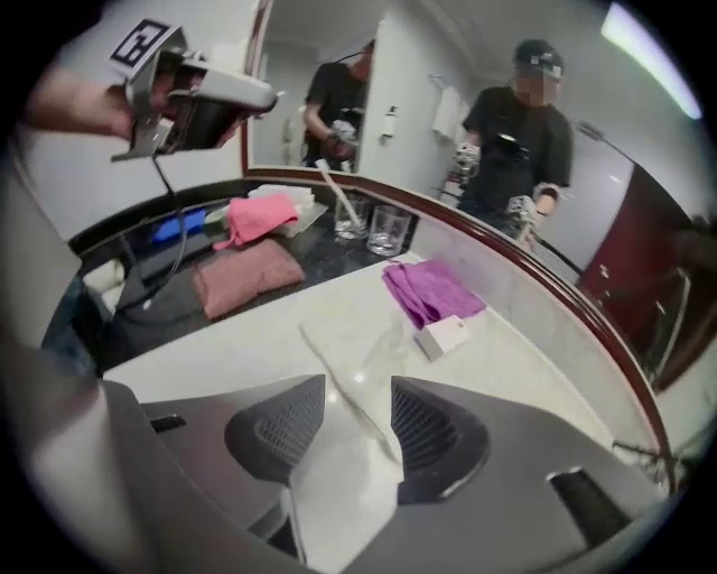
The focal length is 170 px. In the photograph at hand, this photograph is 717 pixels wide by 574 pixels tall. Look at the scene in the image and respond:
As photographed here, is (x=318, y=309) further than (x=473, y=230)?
No

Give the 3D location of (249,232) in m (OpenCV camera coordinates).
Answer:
(-0.230, -0.121, 0.302)

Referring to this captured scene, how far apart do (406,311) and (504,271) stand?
0.21 metres

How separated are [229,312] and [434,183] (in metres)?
1.63

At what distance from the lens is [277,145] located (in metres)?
1.17

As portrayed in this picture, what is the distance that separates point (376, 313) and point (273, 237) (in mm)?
289

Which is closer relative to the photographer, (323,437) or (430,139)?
(323,437)

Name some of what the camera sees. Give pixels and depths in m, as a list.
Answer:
- toothbrush (345,200): 0.363 m

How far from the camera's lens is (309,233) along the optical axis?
38.9cm

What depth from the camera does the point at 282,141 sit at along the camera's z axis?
1173 mm

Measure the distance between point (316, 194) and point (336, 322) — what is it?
441mm

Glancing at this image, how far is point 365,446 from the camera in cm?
11.7

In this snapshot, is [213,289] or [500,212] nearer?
[213,289]

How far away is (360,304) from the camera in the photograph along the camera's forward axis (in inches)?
9.66

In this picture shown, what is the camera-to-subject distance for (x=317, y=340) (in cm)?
19.0

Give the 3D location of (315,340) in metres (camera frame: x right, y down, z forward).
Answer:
(-0.053, 0.057, 0.189)

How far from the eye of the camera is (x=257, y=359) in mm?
157

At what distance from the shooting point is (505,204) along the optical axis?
593 millimetres
